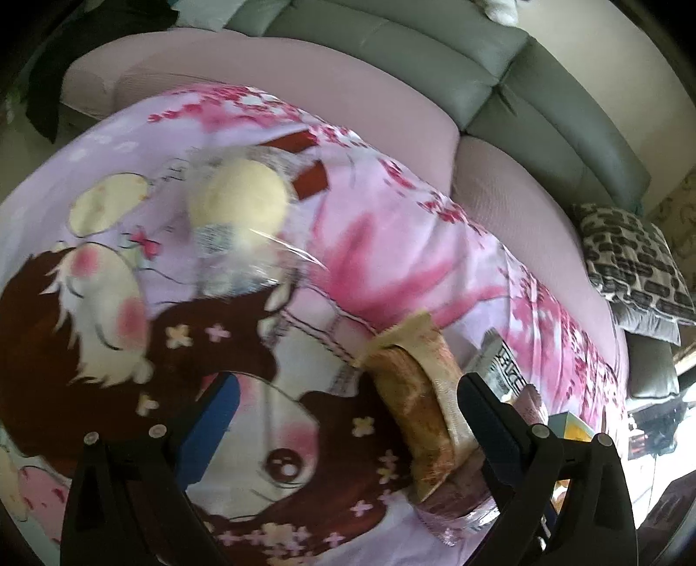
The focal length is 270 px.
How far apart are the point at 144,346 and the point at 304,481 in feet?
0.345

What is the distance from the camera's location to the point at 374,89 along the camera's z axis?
41.3 centimetres

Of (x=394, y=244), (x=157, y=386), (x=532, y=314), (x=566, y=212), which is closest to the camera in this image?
(x=157, y=386)

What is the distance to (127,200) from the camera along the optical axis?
4.81 inches

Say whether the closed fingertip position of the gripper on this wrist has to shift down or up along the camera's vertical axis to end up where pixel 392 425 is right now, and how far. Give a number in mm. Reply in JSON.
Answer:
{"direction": "down", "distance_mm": 37}

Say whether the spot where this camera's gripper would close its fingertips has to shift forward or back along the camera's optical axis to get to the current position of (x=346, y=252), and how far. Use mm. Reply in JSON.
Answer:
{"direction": "forward", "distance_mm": 46}

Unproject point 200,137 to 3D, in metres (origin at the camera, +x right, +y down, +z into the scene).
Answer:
(-0.124, -0.137, 0.172)

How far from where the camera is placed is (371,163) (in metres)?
0.239

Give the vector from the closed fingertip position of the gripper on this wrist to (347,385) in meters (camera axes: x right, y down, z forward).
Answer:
(0.001, 0.012, 0.010)

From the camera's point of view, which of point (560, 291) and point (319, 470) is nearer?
point (319, 470)

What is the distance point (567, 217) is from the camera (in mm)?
577

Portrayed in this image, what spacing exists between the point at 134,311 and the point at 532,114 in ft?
3.328

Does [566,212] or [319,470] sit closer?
[319,470]

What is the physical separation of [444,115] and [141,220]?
760mm

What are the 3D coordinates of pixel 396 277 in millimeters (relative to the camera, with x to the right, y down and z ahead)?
(35, -16, 188)

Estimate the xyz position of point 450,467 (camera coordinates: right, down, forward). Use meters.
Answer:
(0.053, 0.086, 0.110)

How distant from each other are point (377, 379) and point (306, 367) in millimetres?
38

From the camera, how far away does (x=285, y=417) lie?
0.122m

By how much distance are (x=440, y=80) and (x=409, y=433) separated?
878 millimetres

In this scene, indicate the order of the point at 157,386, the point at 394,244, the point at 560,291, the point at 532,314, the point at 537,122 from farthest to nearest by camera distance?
the point at 537,122 > the point at 560,291 > the point at 532,314 > the point at 394,244 > the point at 157,386

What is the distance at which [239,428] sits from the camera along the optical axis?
4.37 inches

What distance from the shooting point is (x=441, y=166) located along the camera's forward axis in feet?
1.261

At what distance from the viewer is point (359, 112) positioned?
325 millimetres

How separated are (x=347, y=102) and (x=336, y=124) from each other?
96mm

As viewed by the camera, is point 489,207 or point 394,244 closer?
point 394,244

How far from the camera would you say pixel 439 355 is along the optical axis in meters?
0.128

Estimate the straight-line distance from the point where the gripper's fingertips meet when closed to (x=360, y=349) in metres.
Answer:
0.025
